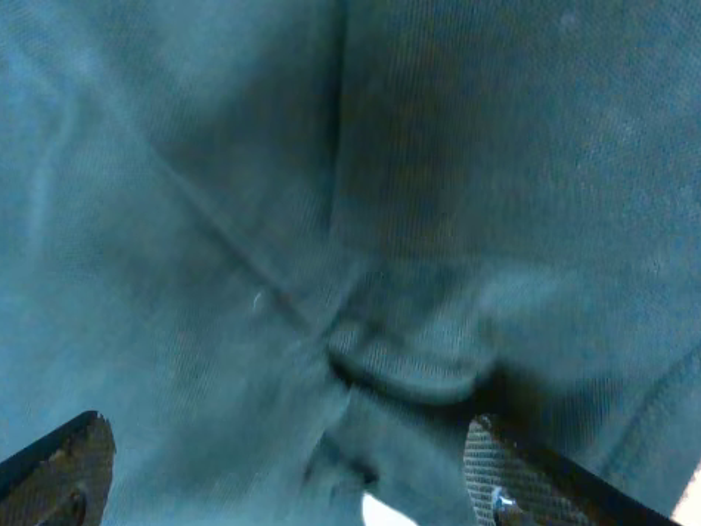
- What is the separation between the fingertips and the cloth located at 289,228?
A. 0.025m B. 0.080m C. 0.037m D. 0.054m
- D. 0.054m
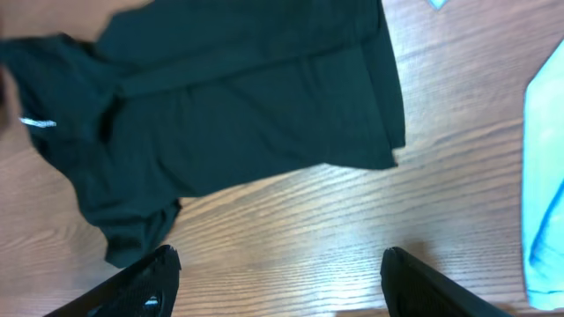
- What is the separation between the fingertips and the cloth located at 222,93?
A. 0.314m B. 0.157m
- A. 0.314m
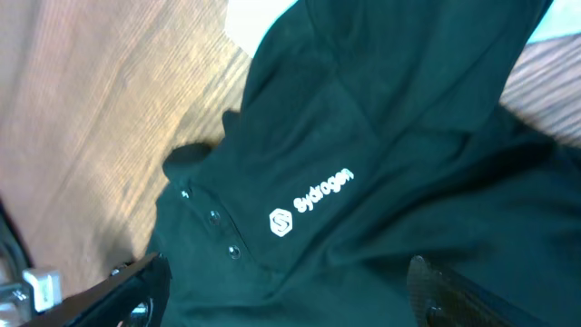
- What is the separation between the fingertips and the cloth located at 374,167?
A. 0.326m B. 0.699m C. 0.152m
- C. 0.152m
